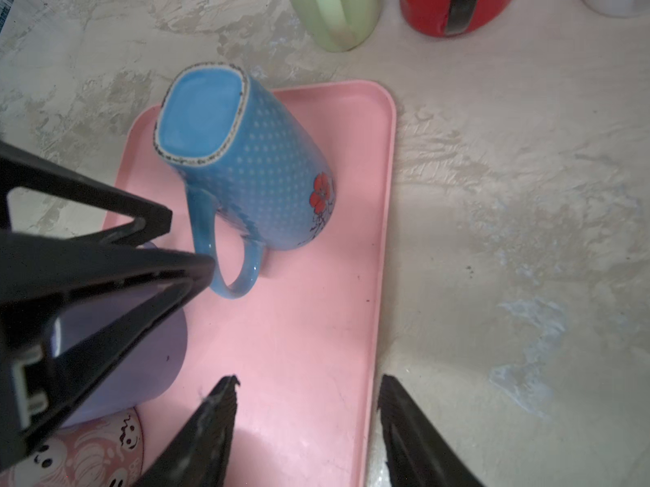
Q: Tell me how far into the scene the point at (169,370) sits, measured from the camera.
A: 20.5 cm
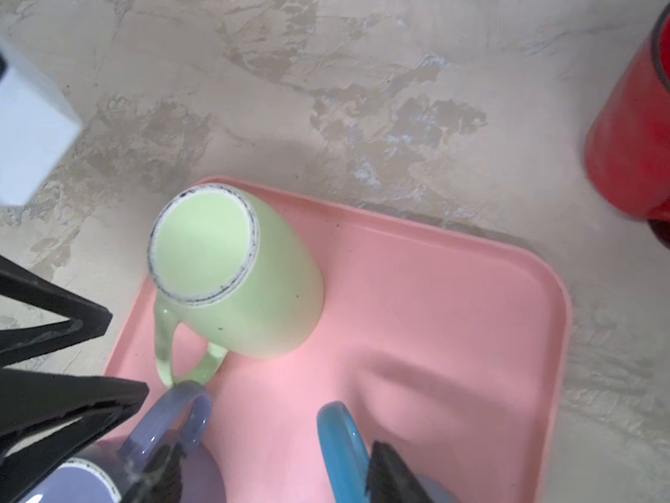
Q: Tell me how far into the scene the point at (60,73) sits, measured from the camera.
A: 38.6 cm
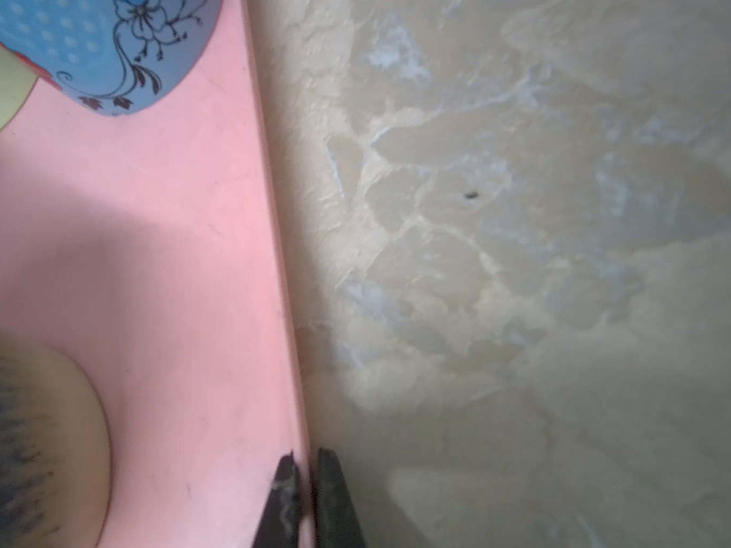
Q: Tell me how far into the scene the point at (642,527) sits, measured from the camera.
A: 8.2 cm
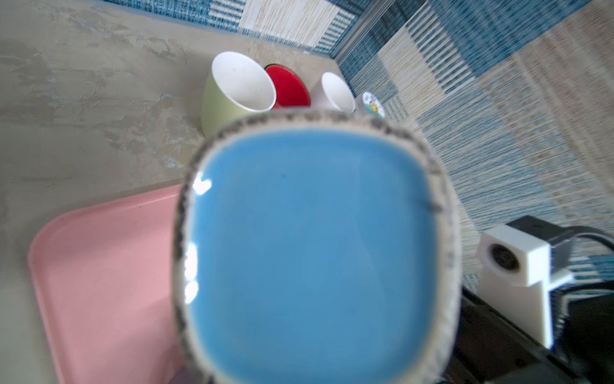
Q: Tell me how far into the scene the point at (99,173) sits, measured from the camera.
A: 23.5 cm
